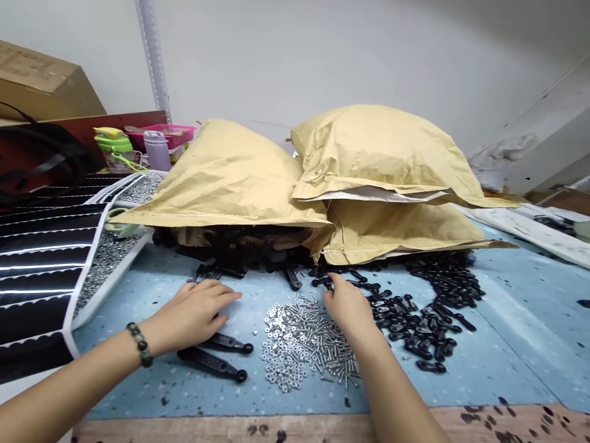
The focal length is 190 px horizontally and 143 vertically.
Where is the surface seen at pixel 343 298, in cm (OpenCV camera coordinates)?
(8.0, 17.2, 33.1)

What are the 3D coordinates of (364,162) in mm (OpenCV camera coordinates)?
(159, -182, 468)

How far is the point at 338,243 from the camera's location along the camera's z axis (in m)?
0.478

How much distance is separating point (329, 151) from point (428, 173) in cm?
25.2

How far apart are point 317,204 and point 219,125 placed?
45.6cm

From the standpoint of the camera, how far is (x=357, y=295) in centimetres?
34.0

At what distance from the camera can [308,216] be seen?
38.8cm

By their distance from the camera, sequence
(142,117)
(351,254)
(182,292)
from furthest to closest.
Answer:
(142,117), (351,254), (182,292)

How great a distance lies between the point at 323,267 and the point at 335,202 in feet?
0.815

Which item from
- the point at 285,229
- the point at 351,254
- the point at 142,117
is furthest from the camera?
the point at 142,117

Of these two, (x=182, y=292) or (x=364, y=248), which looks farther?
(x=364, y=248)

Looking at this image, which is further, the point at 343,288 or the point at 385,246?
the point at 385,246

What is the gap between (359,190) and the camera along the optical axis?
1.436 feet

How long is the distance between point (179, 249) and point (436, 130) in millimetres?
753

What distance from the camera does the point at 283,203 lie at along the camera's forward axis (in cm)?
39.9

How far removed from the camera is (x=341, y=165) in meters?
0.471

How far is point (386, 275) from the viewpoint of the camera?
0.513 m

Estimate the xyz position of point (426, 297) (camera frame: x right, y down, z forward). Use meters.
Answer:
(0.308, 0.238, 0.484)

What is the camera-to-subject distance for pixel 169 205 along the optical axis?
328 millimetres

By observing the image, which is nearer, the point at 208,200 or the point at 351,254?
the point at 208,200

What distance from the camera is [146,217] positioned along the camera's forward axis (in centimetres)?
30.8

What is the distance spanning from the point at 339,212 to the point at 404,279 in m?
0.280

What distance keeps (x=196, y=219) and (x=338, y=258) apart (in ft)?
1.081
